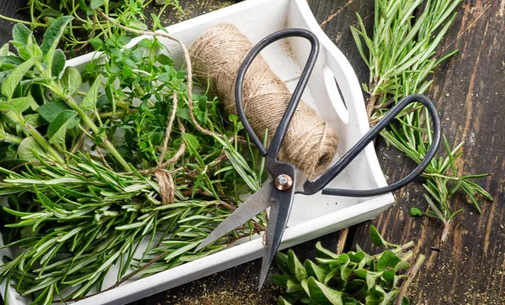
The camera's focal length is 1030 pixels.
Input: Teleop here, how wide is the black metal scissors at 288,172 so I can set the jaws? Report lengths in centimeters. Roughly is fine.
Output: 11
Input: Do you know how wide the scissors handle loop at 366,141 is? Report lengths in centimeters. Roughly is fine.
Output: 4
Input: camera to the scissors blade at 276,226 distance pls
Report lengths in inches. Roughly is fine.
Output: 26
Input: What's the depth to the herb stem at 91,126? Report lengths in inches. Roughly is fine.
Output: 26
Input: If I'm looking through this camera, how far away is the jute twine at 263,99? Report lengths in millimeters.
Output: 715
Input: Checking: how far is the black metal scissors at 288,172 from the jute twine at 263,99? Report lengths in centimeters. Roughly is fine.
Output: 7
